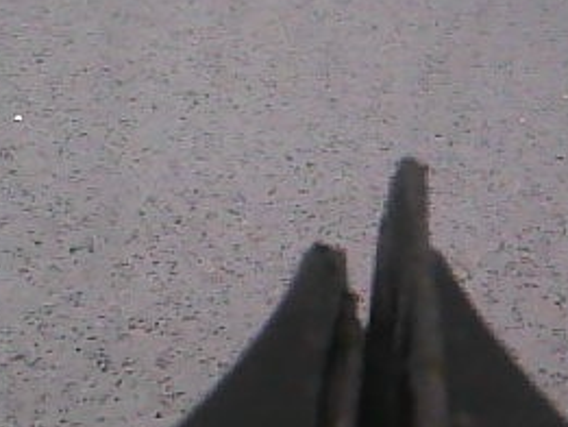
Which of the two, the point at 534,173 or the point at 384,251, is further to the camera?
the point at 534,173

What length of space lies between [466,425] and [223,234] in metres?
0.37

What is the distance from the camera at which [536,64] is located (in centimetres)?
59.3

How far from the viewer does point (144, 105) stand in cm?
52.3

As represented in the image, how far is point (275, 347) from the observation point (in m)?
0.10

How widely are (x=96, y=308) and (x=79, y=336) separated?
15 millimetres

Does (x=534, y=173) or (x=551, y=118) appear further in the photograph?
(x=551, y=118)

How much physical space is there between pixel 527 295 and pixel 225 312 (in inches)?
4.77

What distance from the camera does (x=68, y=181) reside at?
1.540ft

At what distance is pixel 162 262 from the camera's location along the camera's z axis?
1.420 feet

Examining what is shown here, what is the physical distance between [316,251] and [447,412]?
4.2 cm

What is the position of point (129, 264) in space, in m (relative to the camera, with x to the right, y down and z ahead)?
(-0.060, 0.019, 0.430)

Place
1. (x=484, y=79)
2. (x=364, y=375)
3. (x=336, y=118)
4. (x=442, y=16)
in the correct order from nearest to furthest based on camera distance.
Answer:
(x=364, y=375) → (x=336, y=118) → (x=484, y=79) → (x=442, y=16)

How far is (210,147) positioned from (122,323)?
0.12 meters

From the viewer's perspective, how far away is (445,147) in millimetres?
515

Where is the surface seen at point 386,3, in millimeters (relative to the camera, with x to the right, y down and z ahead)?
(62, -128, 642)

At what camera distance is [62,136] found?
497 mm

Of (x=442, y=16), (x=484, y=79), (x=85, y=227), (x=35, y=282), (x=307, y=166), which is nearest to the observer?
(x=35, y=282)

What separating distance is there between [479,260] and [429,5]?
0.25 m

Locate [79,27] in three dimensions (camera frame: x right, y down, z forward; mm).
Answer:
(-110, -101, 582)

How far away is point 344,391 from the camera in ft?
0.32

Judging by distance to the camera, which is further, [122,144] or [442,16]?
[442,16]

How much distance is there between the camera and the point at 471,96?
0.56 metres
